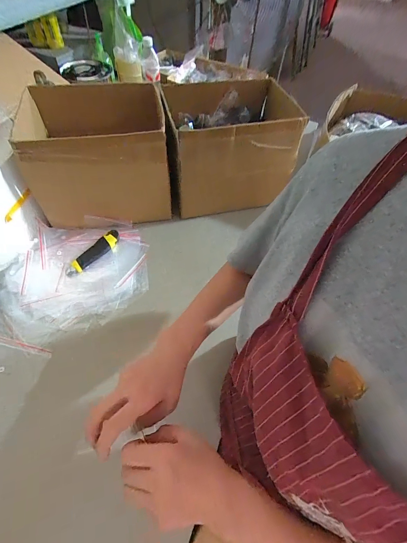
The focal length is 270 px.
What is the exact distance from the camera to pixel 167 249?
0.701 m

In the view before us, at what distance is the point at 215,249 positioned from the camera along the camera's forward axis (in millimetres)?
705

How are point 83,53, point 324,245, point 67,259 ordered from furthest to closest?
point 83,53 → point 67,259 → point 324,245

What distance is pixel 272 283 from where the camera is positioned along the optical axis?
298 mm

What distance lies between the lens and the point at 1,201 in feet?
1.900

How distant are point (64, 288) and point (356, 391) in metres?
0.591

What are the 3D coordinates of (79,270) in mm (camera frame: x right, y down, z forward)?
(-287, -1, 634)

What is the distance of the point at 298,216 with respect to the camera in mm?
279

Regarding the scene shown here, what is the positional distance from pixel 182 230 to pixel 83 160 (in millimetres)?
288

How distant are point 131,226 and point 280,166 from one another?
0.427 meters

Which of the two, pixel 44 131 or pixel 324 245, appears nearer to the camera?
pixel 324 245

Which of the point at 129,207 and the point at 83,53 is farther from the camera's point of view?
the point at 83,53

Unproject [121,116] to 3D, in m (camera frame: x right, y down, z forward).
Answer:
(-0.246, -0.461, 0.817)

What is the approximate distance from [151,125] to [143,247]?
17.74 inches

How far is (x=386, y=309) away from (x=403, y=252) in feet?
0.135

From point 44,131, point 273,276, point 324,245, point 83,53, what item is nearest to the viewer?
point 324,245

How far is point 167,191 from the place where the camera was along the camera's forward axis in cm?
69.7

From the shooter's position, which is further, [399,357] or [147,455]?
[147,455]

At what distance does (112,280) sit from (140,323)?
12.2 cm

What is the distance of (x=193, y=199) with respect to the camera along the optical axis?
0.748 meters

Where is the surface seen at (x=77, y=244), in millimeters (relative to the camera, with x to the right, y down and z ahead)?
(-315, -66, 684)

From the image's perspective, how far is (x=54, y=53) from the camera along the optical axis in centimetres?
127.1

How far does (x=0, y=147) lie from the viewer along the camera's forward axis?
0.611m
